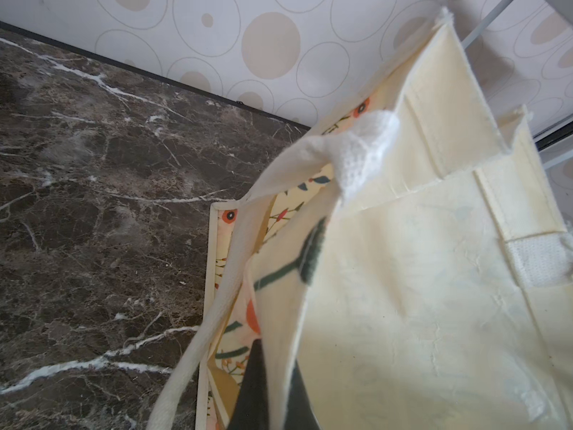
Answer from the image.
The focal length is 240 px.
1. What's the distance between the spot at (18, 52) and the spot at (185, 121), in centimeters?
22.5
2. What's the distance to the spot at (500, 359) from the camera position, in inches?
8.9
